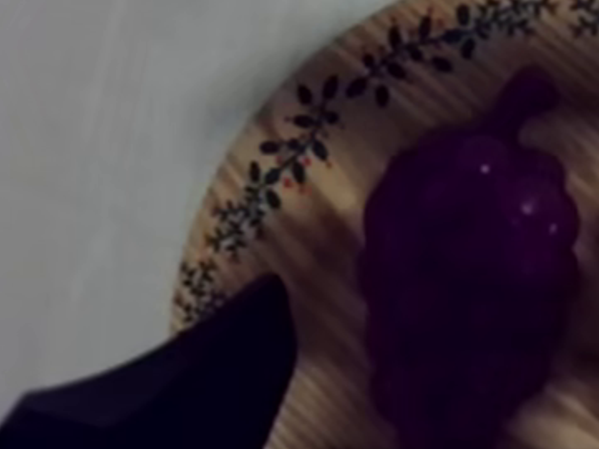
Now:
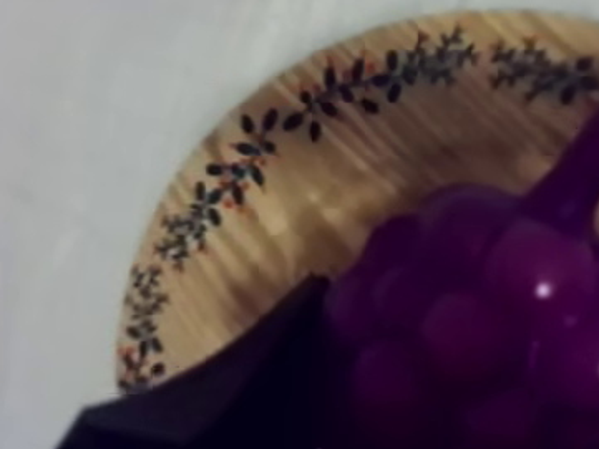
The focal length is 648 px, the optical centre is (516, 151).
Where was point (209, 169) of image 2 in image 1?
[264, 147]
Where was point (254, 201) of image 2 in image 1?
[317, 177]
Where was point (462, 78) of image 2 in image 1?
[540, 29]
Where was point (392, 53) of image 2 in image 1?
[462, 7]
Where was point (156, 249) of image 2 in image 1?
[208, 241]
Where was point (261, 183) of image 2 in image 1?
[324, 157]
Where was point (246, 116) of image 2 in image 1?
[303, 86]
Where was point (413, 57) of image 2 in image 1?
[486, 10]
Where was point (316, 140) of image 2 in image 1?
[384, 105]
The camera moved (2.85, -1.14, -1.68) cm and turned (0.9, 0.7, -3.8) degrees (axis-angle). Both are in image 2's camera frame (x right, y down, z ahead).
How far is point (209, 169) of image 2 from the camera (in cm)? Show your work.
Match in image 1: (264, 147)
Lens distortion: too large to triangulate
Depth ≈ 23.8 cm
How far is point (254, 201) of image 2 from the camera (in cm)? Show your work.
Match in image 1: (317, 177)
Lens distortion: too large to triangulate
Depth ≈ 23.7 cm
